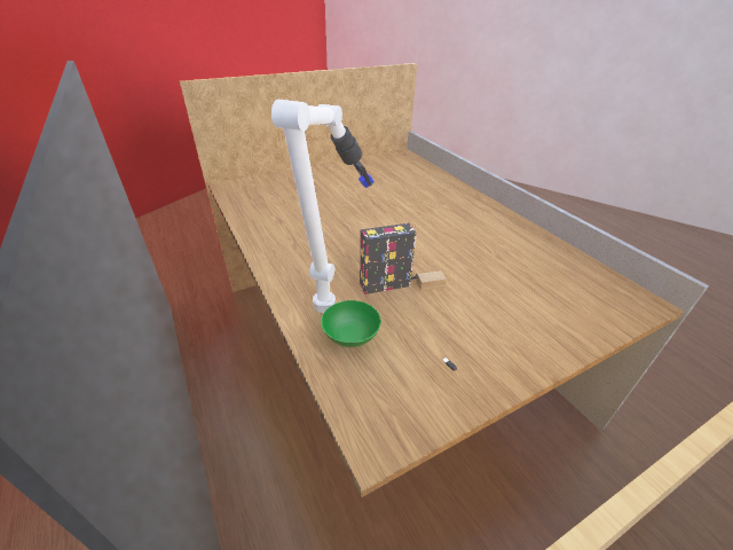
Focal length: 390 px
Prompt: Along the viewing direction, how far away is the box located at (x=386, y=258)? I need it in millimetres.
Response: 1207 millimetres

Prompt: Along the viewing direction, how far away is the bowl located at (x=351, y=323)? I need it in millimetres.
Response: 1158 millimetres

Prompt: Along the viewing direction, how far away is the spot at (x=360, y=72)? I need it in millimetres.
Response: 1968 millimetres

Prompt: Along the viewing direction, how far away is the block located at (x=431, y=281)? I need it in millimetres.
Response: 1275 millimetres

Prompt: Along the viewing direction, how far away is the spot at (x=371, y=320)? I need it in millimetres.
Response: 1140 millimetres

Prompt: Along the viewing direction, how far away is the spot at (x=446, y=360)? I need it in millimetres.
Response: 1052 millimetres

